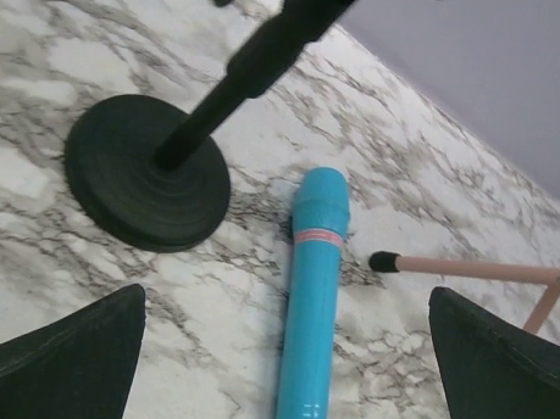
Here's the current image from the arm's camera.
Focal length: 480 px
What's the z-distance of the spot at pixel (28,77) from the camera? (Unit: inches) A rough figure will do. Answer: ~12in
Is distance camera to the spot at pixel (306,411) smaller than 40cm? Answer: yes
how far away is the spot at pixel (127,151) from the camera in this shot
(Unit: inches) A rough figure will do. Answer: ~12in
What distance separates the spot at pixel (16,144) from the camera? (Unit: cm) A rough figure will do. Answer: ~28cm
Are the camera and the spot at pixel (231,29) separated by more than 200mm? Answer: yes
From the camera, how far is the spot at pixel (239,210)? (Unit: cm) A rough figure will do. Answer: ~36cm
